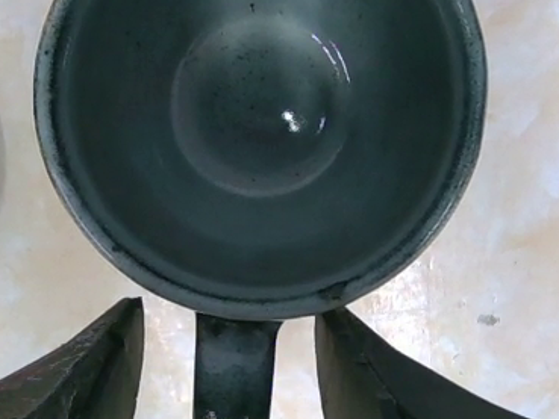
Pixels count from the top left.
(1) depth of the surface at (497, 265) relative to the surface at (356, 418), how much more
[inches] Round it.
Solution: The depth of the surface at (497, 265) minus the depth of the surface at (356, 418) comes out to 4 inches.
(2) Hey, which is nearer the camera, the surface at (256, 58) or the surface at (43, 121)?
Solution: In the comparison between the surface at (256, 58) and the surface at (43, 121), the closer to the camera is the surface at (43, 121).
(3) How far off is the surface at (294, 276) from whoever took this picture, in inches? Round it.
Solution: In camera coordinates, the surface at (294, 276) has a depth of 5 inches.
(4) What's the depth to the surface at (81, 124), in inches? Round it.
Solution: The distance from the camera to the surface at (81, 124) is 5 inches.
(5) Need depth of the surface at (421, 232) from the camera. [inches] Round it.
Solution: The z-distance from the camera to the surface at (421, 232) is 5 inches.
